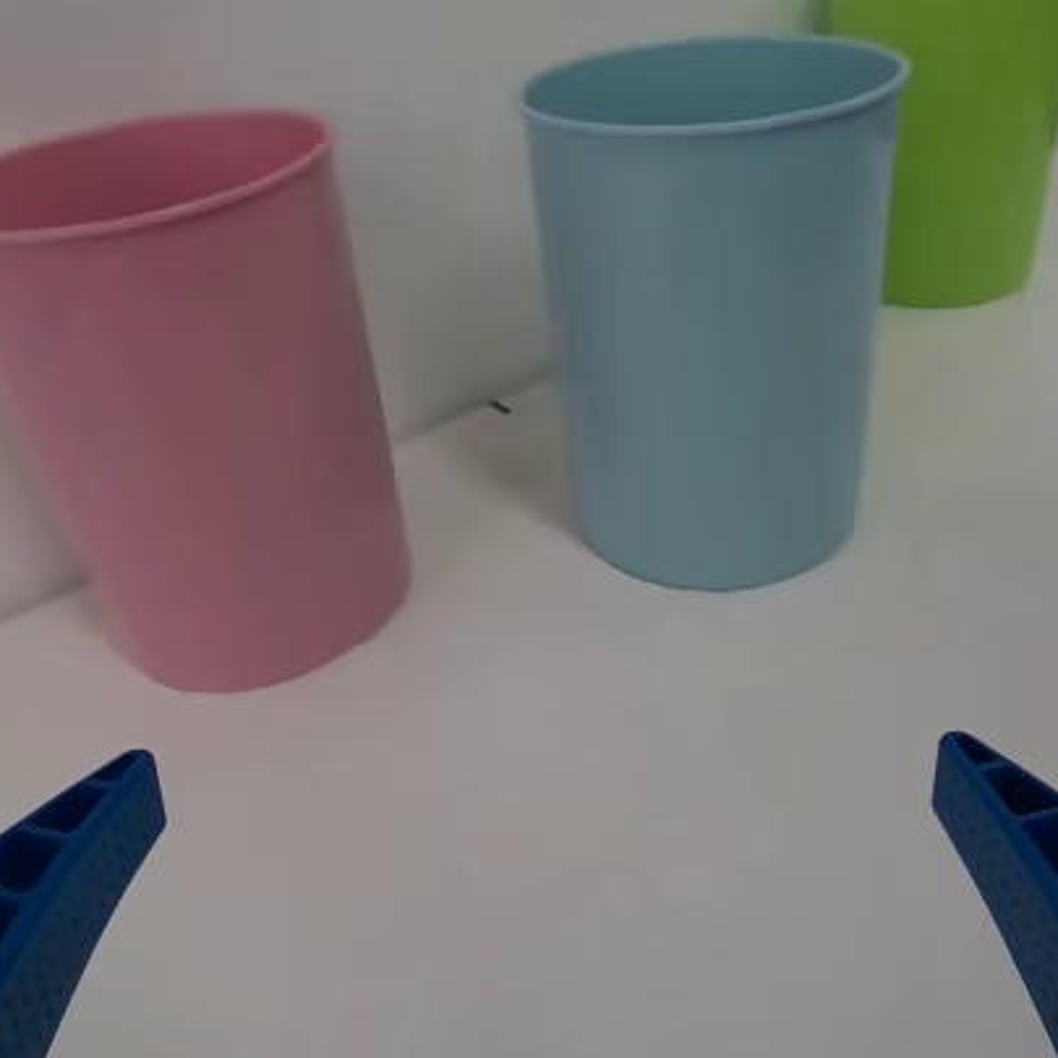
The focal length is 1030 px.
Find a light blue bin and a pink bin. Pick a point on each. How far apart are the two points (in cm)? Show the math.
Light blue bin: at (711, 306), depth ~ 41.5 cm
Pink bin: at (181, 398), depth ~ 39.9 cm
Gap in the image plane ~ 21.2 cm
Depth gap = 41.5 - 39.9 = 1.6 cm
Straight-line distance = sqrt(gap in the image plane**2 + depth gap**2) = sqrt(21.2**2 + 1.6**2) = 21.3 cm
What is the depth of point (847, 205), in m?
0.405
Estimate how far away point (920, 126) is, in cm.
66.8
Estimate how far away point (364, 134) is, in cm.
56.1
